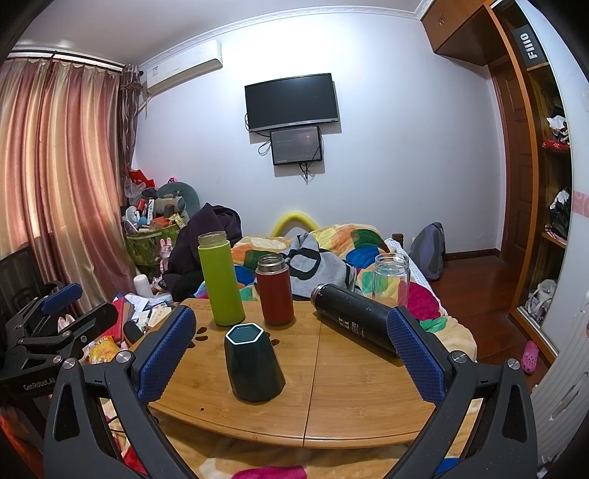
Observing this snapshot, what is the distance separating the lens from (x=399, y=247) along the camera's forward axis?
3.881ft

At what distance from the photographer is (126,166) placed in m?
1.787

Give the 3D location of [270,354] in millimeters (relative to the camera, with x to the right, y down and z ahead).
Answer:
(-22, 129, 247)

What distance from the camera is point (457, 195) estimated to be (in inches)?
64.28

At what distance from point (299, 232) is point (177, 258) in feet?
3.614

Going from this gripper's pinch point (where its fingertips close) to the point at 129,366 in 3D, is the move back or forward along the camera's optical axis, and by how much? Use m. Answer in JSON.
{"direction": "back", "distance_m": 0.069}

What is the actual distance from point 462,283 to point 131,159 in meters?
3.373

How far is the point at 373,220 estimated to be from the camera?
6.052 ft

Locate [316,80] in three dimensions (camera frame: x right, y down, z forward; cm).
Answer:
(22.3, -132.5, 148.3)

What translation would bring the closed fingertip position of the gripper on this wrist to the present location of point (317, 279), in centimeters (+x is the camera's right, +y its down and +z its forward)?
(8.2, 6.7, 53.9)

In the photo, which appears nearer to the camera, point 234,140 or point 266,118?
point 266,118

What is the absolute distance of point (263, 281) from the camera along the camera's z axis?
0.394 metres

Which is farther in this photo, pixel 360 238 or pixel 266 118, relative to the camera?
pixel 266 118

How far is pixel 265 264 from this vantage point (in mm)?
392

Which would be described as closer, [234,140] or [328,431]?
[328,431]

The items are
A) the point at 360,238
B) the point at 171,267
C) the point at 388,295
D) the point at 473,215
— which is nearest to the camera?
the point at 388,295

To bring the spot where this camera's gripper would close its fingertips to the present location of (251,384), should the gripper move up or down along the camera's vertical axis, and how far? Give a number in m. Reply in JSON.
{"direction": "down", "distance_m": 0.129}

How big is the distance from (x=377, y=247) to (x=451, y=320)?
51.0 cm

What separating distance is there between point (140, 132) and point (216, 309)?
2.486 m

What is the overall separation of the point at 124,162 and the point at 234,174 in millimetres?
1213

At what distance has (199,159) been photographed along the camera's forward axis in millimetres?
1893

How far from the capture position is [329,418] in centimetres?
20.5

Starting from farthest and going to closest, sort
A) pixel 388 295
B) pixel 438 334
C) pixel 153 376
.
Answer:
pixel 438 334 → pixel 388 295 → pixel 153 376

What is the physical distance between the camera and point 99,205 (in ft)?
4.649

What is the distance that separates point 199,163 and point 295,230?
42.99 inches

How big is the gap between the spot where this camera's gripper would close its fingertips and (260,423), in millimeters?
191

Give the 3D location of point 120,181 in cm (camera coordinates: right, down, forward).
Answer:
(-167.9, -62.8, 174.3)
